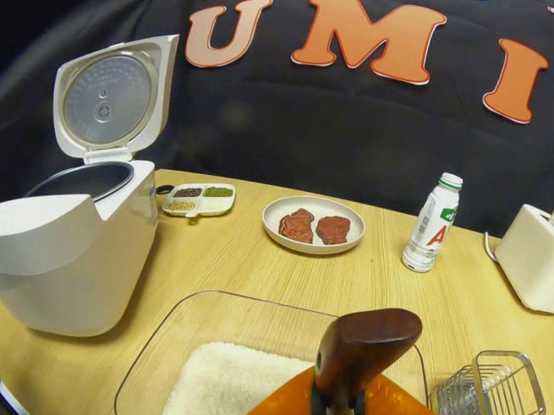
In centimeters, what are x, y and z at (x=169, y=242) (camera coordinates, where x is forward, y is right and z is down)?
(47.4, -20.3, 6.6)

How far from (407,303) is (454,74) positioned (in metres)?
0.622

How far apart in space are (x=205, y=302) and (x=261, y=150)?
0.529 m

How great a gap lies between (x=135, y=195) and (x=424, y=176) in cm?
64.9

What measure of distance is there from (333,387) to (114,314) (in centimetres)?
27.1

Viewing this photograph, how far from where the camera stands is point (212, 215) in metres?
0.576

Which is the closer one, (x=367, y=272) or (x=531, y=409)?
(x=531, y=409)

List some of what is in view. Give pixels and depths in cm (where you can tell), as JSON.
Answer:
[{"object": "open white rice cooker", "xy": [63, 262]}, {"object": "clear glass rice tray", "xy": [189, 322]}, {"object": "dark wooden spoon", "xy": [366, 346], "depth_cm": 6.6}]

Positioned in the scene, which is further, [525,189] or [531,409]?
[525,189]

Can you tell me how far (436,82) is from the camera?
0.521m

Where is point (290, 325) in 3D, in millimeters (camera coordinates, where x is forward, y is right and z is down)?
(296, 12, 160)

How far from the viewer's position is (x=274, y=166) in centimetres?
76.3

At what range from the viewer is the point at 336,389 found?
0.266ft

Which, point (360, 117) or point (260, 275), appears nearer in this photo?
point (260, 275)

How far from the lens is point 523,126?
18.22 inches

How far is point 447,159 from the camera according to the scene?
0.591 meters

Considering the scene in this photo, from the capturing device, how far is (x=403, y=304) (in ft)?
1.082

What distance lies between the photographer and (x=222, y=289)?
0.363 meters
